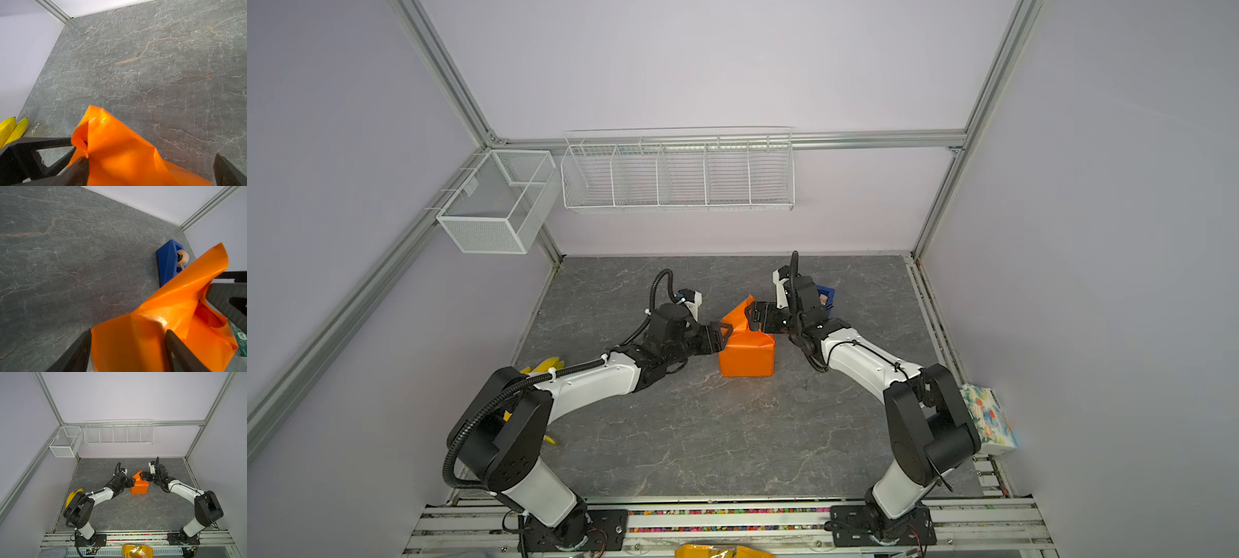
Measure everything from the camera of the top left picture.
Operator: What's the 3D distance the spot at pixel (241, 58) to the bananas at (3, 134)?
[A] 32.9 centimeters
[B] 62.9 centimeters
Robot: B
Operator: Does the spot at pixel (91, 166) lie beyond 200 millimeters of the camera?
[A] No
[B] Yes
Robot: A
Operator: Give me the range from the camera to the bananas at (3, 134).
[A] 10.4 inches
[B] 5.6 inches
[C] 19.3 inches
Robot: C
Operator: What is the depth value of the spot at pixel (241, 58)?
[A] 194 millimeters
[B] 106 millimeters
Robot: A
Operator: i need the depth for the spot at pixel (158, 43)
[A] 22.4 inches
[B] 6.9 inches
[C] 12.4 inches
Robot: C
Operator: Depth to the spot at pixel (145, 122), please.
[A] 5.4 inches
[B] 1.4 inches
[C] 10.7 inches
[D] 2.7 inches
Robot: C
